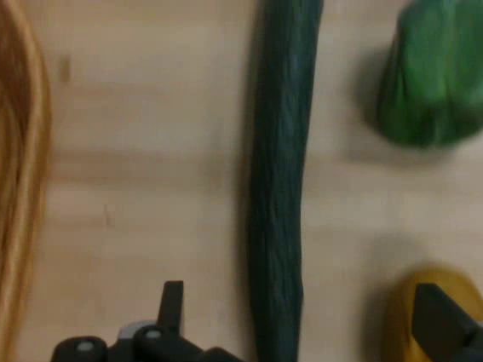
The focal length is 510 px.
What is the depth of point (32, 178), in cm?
28.1
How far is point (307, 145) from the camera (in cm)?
36.6
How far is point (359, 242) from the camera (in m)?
0.353
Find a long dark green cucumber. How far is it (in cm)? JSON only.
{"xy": [290, 21], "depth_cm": 33.9}
